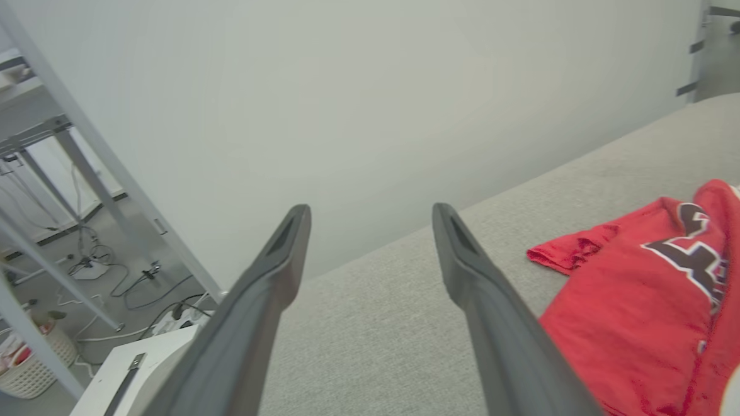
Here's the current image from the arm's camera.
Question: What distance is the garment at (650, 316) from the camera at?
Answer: 21.2cm

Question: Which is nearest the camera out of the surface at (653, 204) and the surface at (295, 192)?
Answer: the surface at (653, 204)

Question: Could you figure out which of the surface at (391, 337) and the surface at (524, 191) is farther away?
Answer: the surface at (524, 191)

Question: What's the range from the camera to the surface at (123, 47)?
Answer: 41.7cm

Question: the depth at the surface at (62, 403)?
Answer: 86.1cm

